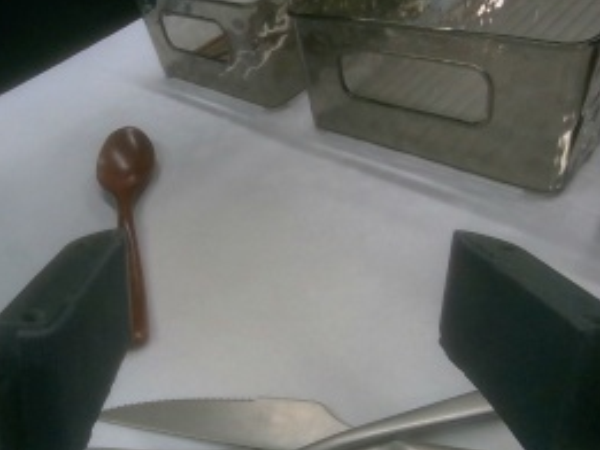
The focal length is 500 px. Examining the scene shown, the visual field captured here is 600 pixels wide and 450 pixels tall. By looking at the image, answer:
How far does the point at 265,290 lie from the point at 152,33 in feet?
0.895

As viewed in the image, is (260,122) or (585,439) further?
(260,122)

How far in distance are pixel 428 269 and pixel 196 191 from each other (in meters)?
0.146

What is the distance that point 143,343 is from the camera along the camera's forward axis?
0.225 m

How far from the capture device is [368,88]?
0.962ft

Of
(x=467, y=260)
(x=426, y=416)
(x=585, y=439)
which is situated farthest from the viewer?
(x=426, y=416)

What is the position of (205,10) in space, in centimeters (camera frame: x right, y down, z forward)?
(-6.4, -14.5, 33.1)

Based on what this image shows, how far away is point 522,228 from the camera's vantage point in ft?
0.783

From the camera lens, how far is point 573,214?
240mm

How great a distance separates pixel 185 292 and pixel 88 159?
170 millimetres

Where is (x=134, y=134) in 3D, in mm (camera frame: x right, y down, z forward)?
(-112, -61, 326)

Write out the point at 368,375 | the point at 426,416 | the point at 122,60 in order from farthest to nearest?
1. the point at 122,60
2. the point at 368,375
3. the point at 426,416

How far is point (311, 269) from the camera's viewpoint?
0.241m

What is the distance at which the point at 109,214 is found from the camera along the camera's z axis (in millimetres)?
302

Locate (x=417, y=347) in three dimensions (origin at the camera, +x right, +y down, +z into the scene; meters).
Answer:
(0.045, 0.048, 0.203)

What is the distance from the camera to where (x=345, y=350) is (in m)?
0.207

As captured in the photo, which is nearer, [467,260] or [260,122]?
[467,260]

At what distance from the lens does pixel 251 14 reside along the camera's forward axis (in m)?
0.305

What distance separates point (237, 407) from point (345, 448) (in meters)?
0.045

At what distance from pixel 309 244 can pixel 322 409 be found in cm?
9.0

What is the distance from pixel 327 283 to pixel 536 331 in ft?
0.522

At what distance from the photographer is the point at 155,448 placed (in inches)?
7.31

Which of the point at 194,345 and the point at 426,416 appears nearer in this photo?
the point at 426,416
